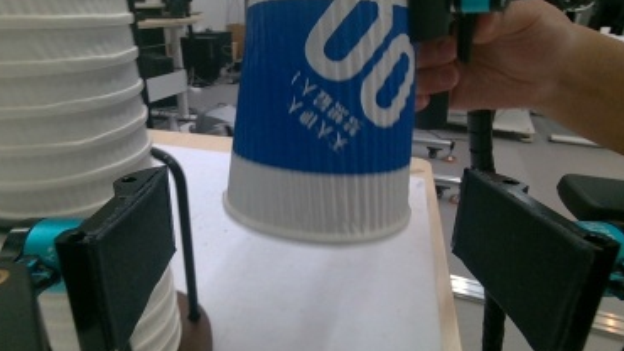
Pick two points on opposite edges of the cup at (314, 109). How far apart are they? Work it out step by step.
Actual span ~ 5.9 cm
Opposite edges: (239, 106), (412, 114)
Span in pixels = sqrt((412 - 239)**2 + (114 - 106)**2) = 173 px
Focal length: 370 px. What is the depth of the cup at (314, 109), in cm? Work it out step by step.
Depth = focal length * actual span / span in pixels = 370 * 5.9 / 173 = 12.6 cm
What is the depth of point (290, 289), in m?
0.291
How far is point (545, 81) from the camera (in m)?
0.229
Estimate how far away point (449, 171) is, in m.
2.021
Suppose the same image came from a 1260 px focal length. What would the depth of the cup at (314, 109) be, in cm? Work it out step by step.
Depth = focal length * actual span / span in pixels = 1260 * 5.9 / 173 = 43.0 cm
